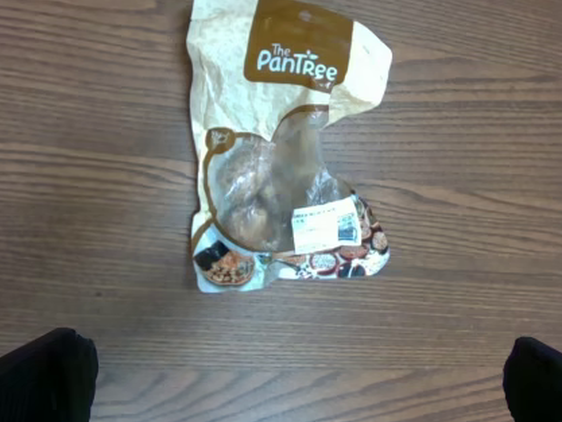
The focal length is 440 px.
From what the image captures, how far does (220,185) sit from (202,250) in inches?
1.95

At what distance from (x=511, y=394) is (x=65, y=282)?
1.007ft

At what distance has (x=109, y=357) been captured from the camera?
329 mm

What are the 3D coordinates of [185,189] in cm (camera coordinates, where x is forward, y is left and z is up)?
(33.8, 7.3, 1.7)

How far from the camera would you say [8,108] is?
31.1 centimetres

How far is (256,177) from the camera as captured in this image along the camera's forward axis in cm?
32.4

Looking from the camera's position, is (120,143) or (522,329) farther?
(522,329)

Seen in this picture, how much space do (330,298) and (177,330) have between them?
125mm

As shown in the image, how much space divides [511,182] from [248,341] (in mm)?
279

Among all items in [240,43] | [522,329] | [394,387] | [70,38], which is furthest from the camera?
[522,329]

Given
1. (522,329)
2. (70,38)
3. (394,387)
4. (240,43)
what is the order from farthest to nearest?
1. (522,329)
2. (394,387)
3. (70,38)
4. (240,43)

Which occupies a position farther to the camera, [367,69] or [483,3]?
[483,3]

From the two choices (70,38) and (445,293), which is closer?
(70,38)

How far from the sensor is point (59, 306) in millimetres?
321

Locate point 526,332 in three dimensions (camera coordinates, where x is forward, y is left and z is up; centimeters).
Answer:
(40.7, -23.3, -11.5)

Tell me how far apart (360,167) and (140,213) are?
18.0 centimetres

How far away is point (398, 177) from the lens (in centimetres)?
37.7

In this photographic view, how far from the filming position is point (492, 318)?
399 millimetres

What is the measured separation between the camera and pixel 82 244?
1.060 ft

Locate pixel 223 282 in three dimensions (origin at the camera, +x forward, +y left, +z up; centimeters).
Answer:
(32.5, 4.2, -5.2)

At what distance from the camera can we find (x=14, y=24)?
31.0cm

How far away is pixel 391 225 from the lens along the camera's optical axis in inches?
14.80

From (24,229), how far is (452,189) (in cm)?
34.5
